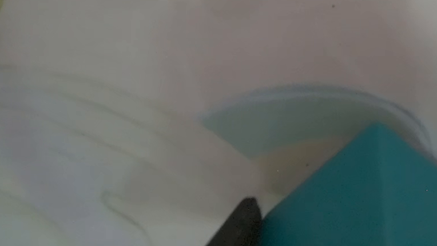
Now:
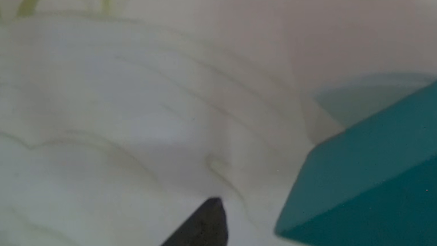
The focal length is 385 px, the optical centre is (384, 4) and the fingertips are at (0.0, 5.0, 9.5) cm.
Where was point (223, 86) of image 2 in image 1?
[109, 121]
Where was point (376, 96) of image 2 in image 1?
[263, 112]
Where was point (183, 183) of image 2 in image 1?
[82, 224]
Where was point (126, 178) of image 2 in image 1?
[24, 226]
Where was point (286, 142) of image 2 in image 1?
[181, 170]
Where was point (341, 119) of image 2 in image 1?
[233, 141]
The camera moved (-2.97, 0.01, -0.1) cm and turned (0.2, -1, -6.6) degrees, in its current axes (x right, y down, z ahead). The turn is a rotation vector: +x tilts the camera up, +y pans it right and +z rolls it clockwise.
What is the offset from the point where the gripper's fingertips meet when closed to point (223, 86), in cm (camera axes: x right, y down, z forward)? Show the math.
In image 1: (109, 121)
Lens distortion: small
Corrected for the turn = (109, 121) rotated by (-0.2, 1, 6.6) degrees = (107, 89)
Shift in x = 107 − 223 = -116 px
Pixels from centre = 107 − 384 = -277 px
Depth = (focal length × move right − pixels from centre × move ahead) / shift = (385 × (-2.97) − (-277) × (-0.1)) / (-116) = (-1143.45 − 27.7) / (-116) = -1171.15 / (-116) = 10.1 cm
Right of the camera ≈ -4.2 cm
Down from the camera ≈ 2.0 cm
Offset = (right, down, depth) − fingertips = (-4.2, 2.0, 10.1) − (0.0, 5.0, 9.5) = (-4.2, -3.0, 0.6) cm
Would closing now pinch that exact spot? no
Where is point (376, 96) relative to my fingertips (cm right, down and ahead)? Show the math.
In image 1: (263, 112)
Lens distortion: small
Corrected for the turn = (263, 112) rotated by (-0.2, 1, 6.6) degrees = (259, 99)
Shift in x = 259 − 376 = -117 px
Pixels from centre = 259 − 384 = -125 px
Depth = (focal length × move right − pixels from centre × move ahead) / shift = (385 × (-2.97) − (-125) × (-0.1)) / (-117) = (-1143.45 − 12.5) / (-117) = -1155.95 / (-117) = 9.9 cm
Right of the camera ≈ -0.2 cm
Down from the camera ≈ 2.2 cm
Offset = (right, down, depth) − fingertips = (-0.2, 2.2, 9.9) − (0.0, 5.0, 9.5) = (-0.2, -2.8, 0.4) cm
Would closing now pinch that exact spot? no
